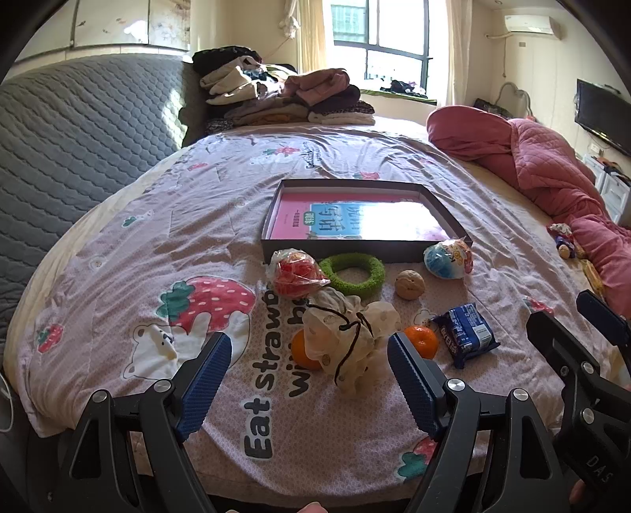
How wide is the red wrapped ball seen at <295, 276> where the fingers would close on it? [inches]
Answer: 1.9 in.
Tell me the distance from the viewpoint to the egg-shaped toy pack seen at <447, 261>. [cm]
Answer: 25.7 cm.
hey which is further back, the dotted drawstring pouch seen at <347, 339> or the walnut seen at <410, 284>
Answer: The walnut.
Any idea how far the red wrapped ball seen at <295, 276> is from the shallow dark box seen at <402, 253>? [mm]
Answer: 159 mm.
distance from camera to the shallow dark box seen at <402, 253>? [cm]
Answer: 30.7 cm.
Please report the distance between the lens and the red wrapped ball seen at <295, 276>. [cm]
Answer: 22.8 cm.
